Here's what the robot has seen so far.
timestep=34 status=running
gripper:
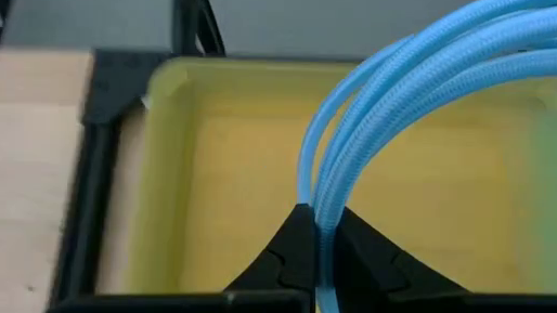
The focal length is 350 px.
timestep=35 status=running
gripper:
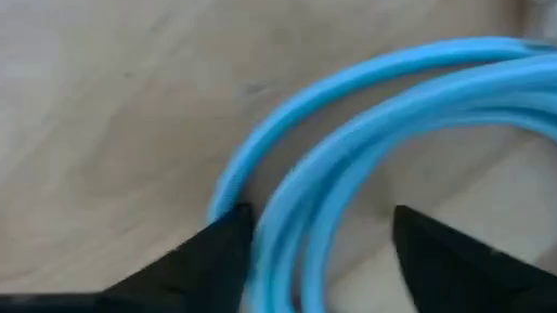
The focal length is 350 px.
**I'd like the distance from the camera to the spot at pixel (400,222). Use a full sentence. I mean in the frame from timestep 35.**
The range from the camera to the spot at pixel (400,222) is 3.8 inches.

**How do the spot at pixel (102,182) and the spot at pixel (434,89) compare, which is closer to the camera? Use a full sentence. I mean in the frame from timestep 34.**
From the camera's viewpoint, the closer of the spot at pixel (102,182) and the spot at pixel (434,89) is the spot at pixel (434,89).

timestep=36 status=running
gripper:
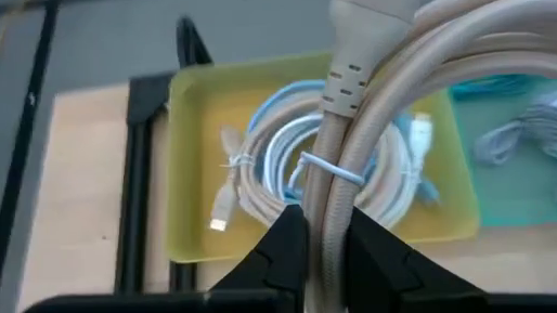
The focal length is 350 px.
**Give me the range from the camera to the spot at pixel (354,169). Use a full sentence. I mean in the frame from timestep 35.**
Looking through the camera, the spot at pixel (354,169) is about 3.3 inches away.

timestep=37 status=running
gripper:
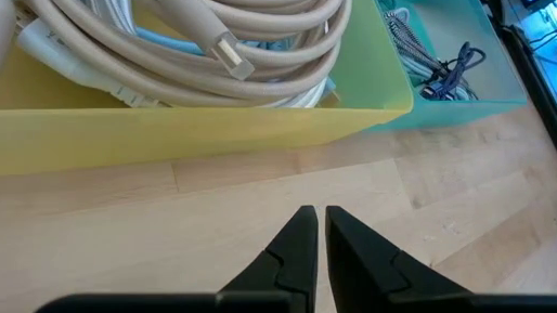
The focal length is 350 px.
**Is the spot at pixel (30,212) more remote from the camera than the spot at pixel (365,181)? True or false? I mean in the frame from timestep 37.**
false

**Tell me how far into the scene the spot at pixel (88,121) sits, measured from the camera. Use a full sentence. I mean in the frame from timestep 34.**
Seen from the camera, the spot at pixel (88,121) lies at a depth of 9.6 inches.

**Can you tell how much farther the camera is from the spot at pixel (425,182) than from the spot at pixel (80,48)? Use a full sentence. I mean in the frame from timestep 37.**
The depth gap between the spot at pixel (80,48) and the farther spot at pixel (425,182) is 7.3 inches.

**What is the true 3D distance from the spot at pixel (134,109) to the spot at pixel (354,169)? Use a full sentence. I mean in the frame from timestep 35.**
The segment joining the spot at pixel (134,109) and the spot at pixel (354,169) has a length of 2.1 inches.

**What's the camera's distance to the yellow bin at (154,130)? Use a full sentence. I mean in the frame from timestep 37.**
In camera coordinates, the yellow bin at (154,130) has a depth of 5.3 inches.

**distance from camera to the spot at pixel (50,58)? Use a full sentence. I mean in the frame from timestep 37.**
The distance between the camera and the spot at pixel (50,58) comes out to 5.2 inches.

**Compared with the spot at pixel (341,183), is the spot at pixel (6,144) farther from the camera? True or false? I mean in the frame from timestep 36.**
true

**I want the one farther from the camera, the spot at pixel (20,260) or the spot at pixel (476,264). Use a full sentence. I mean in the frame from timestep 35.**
Of the pair the spot at pixel (20,260) and the spot at pixel (476,264), the one farther out is the spot at pixel (20,260).

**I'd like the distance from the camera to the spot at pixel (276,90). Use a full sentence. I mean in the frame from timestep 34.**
The spot at pixel (276,90) has a depth from the camera of 9.4 inches.

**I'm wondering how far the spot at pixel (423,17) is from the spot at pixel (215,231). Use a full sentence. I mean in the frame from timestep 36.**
The vector from the spot at pixel (215,231) to the spot at pixel (423,17) has a length of 12.0 inches.

